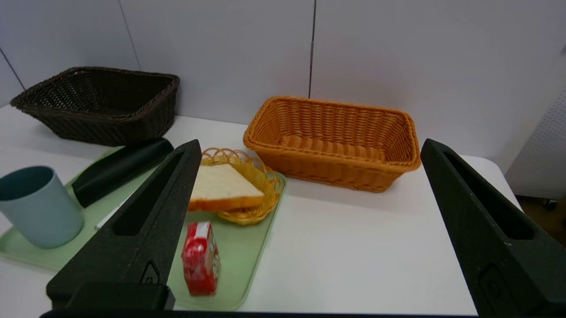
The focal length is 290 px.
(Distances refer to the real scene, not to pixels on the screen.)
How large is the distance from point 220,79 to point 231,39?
0.307 ft

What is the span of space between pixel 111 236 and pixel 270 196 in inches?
14.38

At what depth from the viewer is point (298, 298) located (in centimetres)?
35.5

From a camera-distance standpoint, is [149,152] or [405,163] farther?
[149,152]

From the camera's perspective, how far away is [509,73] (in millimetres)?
485

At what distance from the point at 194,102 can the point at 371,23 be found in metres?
0.418

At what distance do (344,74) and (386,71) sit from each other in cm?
7.7

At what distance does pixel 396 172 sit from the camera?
434mm

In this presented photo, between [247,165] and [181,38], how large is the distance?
311mm

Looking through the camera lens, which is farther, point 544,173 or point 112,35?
point 544,173

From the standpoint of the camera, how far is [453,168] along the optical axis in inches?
4.07

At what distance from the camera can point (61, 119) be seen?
0.551m

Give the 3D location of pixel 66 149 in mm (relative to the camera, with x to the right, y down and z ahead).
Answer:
(-460, -28, 601)

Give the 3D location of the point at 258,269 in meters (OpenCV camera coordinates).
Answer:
(-0.036, 0.143, 0.385)

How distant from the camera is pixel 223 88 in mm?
633

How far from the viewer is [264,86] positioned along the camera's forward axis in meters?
0.607

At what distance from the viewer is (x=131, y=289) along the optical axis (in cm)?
6.2

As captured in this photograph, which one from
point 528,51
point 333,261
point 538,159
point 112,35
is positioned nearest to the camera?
point 333,261

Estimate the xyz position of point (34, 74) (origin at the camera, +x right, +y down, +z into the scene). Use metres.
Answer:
(-0.649, -0.229, 0.739)

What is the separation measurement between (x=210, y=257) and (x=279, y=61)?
1.297 ft

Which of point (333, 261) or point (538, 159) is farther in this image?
point (538, 159)

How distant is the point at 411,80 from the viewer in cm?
52.8

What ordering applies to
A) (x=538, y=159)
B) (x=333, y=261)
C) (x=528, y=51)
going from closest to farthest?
(x=333, y=261) < (x=528, y=51) < (x=538, y=159)
